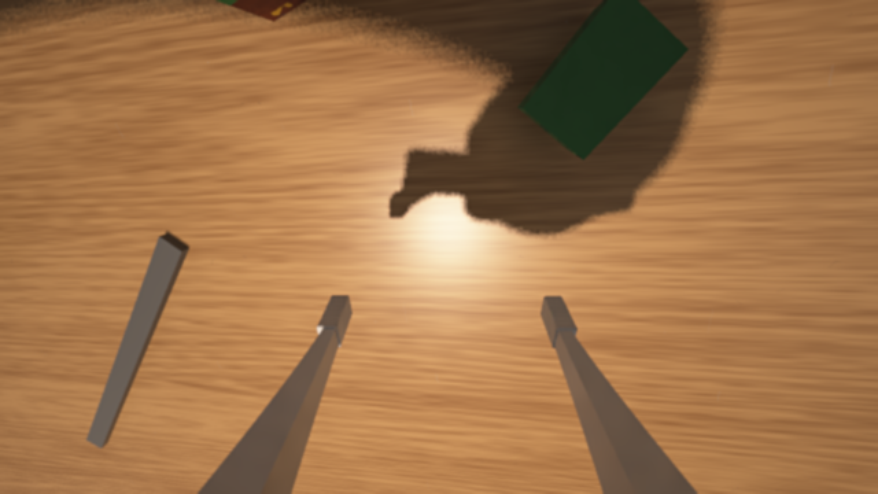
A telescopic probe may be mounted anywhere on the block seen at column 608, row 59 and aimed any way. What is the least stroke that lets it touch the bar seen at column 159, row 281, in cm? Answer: 19.7
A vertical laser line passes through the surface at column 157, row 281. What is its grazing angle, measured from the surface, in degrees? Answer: 90
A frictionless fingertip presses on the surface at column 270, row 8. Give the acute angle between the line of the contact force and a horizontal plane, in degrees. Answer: 0
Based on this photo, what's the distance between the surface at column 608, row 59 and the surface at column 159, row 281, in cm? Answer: 25.6
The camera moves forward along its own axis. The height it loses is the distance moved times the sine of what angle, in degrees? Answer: 65
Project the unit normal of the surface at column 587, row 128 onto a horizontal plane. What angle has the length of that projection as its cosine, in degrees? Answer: 90
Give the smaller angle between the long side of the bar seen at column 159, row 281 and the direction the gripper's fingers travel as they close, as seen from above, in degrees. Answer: 53
